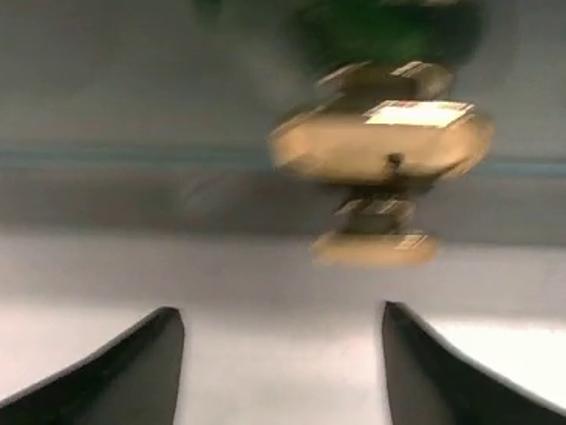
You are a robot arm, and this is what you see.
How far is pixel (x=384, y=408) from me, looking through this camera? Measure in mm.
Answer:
219mm.
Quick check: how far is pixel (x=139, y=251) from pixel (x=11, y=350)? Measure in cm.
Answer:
6cm.
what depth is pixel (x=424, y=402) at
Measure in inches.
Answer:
4in.
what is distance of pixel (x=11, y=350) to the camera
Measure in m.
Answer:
0.24m.
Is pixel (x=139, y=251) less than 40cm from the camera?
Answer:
Yes.
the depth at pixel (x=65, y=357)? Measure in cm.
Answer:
24cm.
